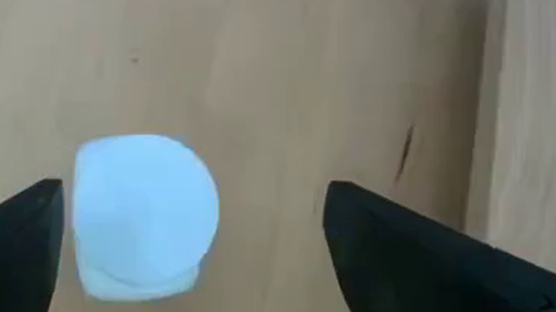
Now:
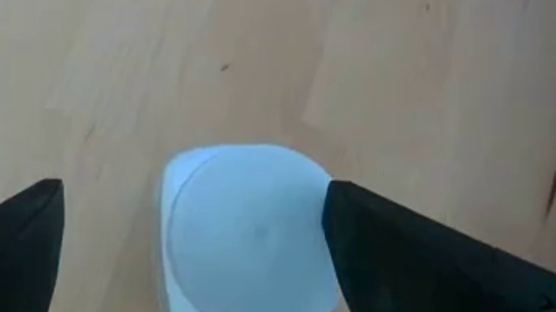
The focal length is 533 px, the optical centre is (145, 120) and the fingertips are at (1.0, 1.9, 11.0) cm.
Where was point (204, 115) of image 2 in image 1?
[116, 104]
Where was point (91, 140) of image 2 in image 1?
[15, 130]
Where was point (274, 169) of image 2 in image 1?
[166, 156]
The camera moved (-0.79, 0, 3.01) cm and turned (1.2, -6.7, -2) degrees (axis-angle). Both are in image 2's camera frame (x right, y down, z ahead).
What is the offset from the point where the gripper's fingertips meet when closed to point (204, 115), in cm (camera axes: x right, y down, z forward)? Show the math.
Same point in image 1: (116, 104)
Lens distortion: small
Corrected for the turn = (116, 104) rotated by (-1.2, 6.7, 2) degrees = (179, 115)
Parallax in x = 179 - 204 = -25 px
Pixels from centre = 179 - 145 = 34 px
Depth = (focal length * move right - pixels from centre * move ahead) / parallax = (533 * (-0.79) - 34 * 3.01) / (-25) = (-421.07 - 102.34) / (-25) = -523.41 / (-25) = 20.9 cm
Right of the camera = (x - centre x) * depth / focal length = (204 - 145) * 20.9 / 533 = 2.3 cm
Down from the camera = (y - centre y) * depth / focal length = (115 - 120) * 20.9 / 533 = -0.2 cm
Offset = (right, down, depth) - fingertips = (2.3, -0.2, 20.9) - (1.0, 1.9, 11.0) = (1.3, -2.1, 9.9) cm
Between the fingers? no
